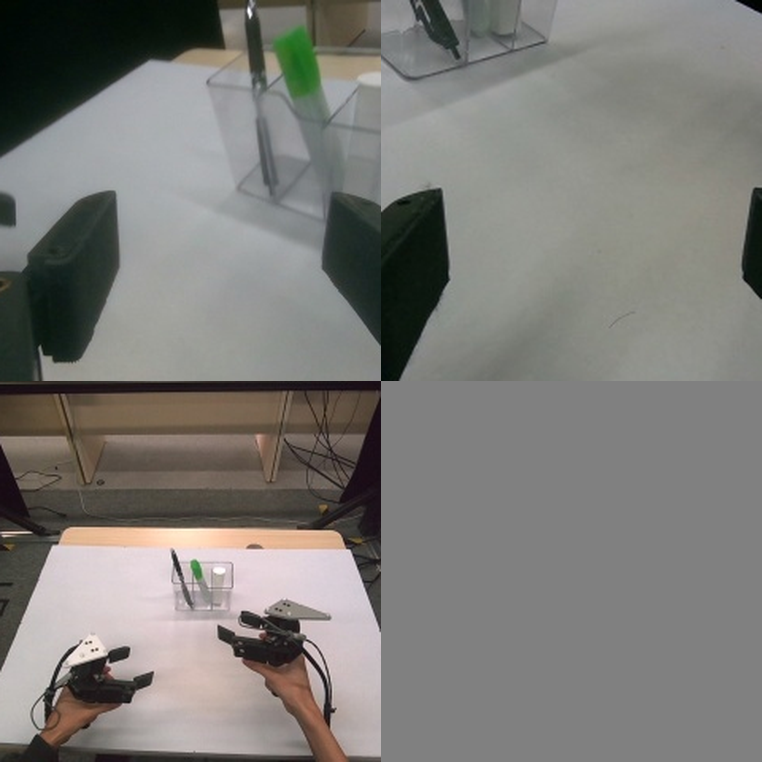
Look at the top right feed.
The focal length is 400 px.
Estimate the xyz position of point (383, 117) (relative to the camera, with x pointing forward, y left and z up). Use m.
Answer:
(0.217, 0.105, 0.041)

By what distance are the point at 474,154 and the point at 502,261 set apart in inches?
2.71

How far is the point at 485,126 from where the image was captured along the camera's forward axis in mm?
232

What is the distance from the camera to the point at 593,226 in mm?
200

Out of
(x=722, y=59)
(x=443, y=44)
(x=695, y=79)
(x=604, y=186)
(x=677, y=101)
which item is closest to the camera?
(x=604, y=186)

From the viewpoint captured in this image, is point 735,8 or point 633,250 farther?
point 735,8

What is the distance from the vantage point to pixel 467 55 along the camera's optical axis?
263 millimetres

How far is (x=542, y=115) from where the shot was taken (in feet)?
0.829

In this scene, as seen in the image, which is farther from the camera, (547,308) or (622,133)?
(622,133)

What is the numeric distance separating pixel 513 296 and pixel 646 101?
0.617 ft

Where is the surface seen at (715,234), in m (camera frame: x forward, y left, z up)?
(0.216, -0.078, -0.024)

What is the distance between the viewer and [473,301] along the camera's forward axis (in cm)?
15.8

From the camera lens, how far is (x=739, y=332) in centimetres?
17.8

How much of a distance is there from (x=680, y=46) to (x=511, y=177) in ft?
0.835

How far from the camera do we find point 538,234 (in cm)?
18.8

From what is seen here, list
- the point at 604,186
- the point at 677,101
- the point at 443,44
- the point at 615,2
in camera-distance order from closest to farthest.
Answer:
the point at 604,186
the point at 443,44
the point at 677,101
the point at 615,2

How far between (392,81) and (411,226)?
0.642 feet

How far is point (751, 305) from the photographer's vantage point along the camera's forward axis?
0.190m

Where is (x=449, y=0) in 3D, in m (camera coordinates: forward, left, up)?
(0.225, 0.071, 0.110)

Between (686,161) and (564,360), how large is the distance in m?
0.154

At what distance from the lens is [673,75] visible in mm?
334

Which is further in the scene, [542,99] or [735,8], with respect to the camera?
[735,8]

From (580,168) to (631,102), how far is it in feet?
0.290
